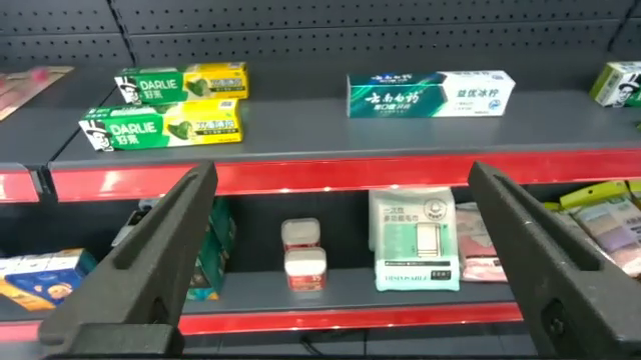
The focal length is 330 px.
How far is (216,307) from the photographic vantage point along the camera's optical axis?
680 mm

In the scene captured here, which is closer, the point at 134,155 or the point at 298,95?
the point at 134,155

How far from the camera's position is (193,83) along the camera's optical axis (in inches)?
19.04

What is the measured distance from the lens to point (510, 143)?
39.6cm

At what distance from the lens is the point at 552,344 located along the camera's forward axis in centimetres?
8.2

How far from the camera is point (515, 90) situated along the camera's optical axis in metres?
0.50

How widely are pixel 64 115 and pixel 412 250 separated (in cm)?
64.9

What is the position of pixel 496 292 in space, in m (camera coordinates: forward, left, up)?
(0.691, -0.371, -0.220)

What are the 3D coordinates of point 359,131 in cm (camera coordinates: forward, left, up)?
(42.8, -5.1, 7.3)

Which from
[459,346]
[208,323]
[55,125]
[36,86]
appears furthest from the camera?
[459,346]

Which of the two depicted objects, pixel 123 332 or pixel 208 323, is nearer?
pixel 123 332

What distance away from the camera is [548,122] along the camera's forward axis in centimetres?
42.7

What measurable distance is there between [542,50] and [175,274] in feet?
2.42

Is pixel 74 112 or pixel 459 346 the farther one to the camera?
pixel 459 346

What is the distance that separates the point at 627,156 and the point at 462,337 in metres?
0.79

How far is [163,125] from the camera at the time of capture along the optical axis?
0.40 metres

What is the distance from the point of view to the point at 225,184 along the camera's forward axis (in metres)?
0.40

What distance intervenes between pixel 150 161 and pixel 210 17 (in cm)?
32.2

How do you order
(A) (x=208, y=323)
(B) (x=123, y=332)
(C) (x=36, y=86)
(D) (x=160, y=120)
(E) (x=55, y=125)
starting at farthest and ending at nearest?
(A) (x=208, y=323)
(C) (x=36, y=86)
(E) (x=55, y=125)
(D) (x=160, y=120)
(B) (x=123, y=332)

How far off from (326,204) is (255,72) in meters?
0.39

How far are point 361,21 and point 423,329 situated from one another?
2.880ft

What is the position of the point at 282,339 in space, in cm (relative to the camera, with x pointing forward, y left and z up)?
(98.1, 10.9, -45.1)

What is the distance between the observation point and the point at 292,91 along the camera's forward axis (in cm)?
51.8
